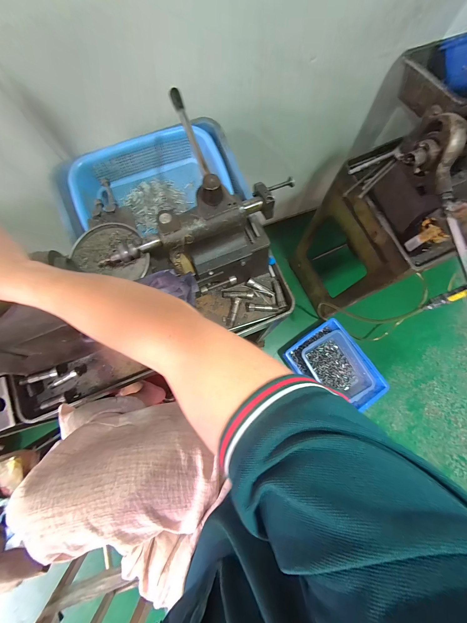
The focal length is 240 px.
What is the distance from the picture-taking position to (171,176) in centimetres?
64.0

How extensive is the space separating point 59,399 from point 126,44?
0.80 metres

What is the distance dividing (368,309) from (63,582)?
1.64m

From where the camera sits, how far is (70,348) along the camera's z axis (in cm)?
53.8

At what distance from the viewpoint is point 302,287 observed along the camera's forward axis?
1326 mm

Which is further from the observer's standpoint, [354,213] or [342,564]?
[354,213]

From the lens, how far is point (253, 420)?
122mm

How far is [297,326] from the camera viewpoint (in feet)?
4.25

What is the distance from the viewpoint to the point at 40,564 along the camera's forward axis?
0.34 meters

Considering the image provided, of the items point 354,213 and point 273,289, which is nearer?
point 273,289

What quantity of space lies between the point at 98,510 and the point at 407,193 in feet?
2.89

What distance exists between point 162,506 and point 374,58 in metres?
1.17

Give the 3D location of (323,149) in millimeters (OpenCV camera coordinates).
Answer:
(358, -649, 966)

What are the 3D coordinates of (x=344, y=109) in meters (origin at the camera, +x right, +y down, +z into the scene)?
(0.379, -0.687, 0.821)

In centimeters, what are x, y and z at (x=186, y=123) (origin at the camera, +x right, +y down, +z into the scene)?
(-7.7, -30.7, 39.5)

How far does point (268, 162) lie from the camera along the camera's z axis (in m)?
0.95

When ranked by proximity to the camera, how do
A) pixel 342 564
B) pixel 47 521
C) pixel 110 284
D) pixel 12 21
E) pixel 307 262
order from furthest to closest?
pixel 307 262 → pixel 12 21 → pixel 47 521 → pixel 110 284 → pixel 342 564

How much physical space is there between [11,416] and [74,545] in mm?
368

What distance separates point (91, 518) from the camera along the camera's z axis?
324 millimetres

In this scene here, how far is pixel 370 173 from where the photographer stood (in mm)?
695

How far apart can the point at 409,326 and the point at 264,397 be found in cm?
146.9

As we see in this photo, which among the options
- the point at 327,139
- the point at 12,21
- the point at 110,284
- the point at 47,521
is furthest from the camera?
the point at 327,139

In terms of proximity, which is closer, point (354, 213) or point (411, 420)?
point (354, 213)
